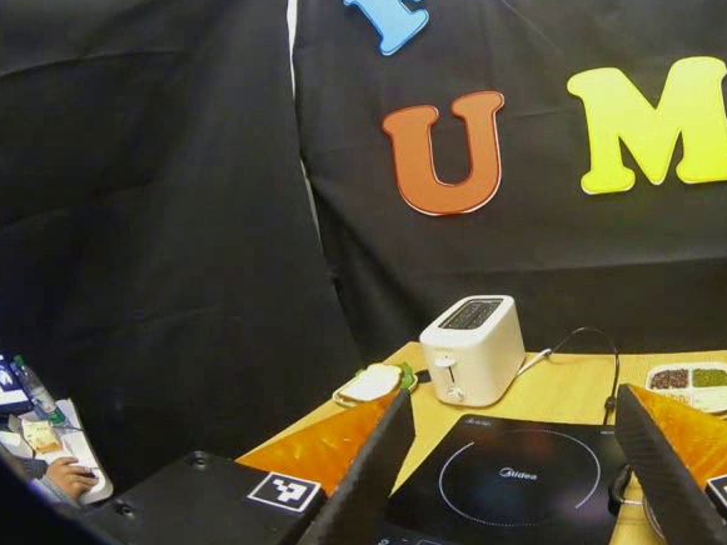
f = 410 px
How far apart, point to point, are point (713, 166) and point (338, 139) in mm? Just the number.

870

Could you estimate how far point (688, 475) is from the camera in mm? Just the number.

62

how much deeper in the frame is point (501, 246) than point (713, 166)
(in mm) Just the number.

324

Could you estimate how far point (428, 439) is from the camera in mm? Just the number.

571

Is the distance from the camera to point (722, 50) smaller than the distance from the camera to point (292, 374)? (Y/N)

Y

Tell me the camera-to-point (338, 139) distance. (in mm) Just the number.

983

